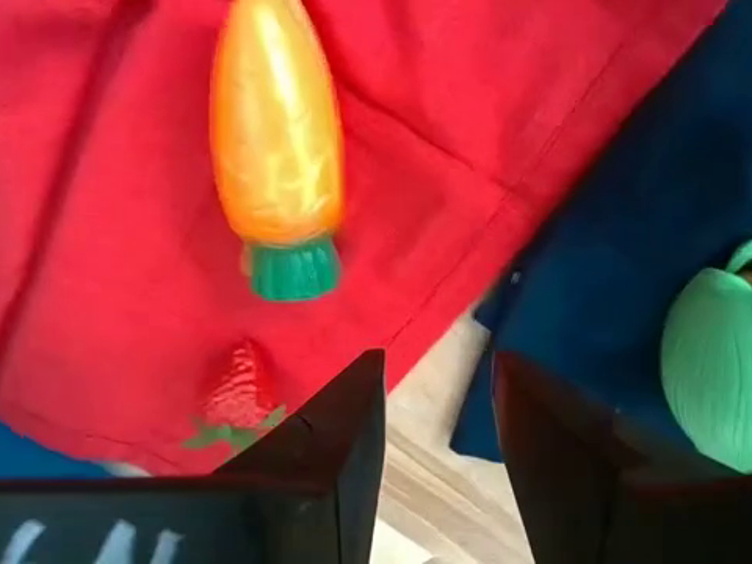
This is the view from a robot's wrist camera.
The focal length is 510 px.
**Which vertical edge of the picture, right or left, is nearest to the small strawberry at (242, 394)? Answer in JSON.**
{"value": "left"}

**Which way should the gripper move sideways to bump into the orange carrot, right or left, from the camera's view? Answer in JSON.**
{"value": "left"}

